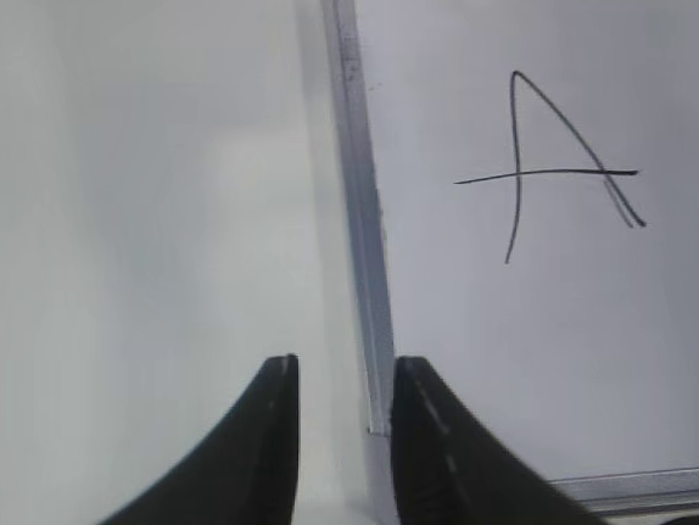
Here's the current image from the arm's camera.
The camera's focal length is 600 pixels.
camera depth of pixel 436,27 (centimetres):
33.2
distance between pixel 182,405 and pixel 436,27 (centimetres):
24.3
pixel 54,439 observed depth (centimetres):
30.0
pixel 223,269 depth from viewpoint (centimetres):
31.1
